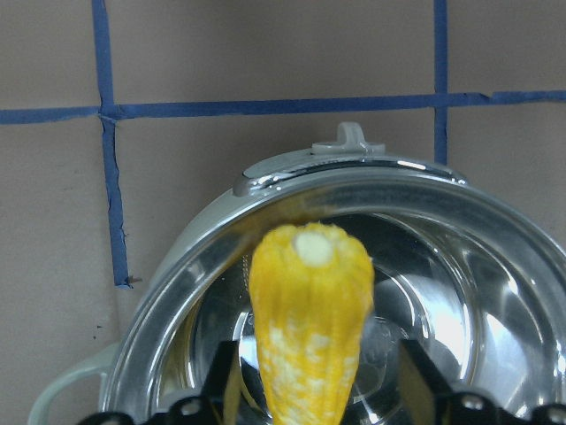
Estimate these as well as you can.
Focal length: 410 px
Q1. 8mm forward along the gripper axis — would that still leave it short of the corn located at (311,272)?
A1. Yes.

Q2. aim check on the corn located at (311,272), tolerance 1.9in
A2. Yes.

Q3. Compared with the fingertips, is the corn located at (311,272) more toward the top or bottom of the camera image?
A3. Top.

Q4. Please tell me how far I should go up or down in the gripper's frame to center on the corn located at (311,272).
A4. Up 31mm.

